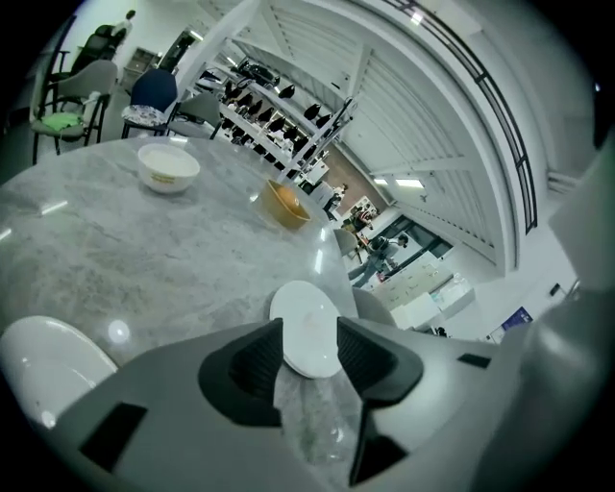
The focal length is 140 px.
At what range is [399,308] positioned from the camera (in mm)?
2143

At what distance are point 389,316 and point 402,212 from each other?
190.27 inches

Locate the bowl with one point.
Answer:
(168, 165)

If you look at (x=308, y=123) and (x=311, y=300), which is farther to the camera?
(x=308, y=123)

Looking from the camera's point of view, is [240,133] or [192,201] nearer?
[192,201]

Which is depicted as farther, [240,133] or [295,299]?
[240,133]

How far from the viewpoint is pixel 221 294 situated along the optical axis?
15.1cm

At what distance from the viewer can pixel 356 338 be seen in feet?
0.233

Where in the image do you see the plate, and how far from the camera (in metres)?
(306, 323), 0.204 metres

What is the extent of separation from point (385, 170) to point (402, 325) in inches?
161.17

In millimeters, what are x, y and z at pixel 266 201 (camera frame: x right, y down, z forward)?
(-112, -126, 381)

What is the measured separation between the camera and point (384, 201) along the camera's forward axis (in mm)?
4298

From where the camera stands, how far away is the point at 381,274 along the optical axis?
365.5 cm

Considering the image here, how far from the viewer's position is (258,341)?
0.068 meters

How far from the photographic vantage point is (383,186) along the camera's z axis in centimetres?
421.6

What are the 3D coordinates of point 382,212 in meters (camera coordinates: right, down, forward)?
(2.459, -1.112, 4.340)

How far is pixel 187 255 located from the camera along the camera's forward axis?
0.146 m

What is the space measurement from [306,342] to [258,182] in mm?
486

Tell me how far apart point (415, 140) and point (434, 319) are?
116.13 inches
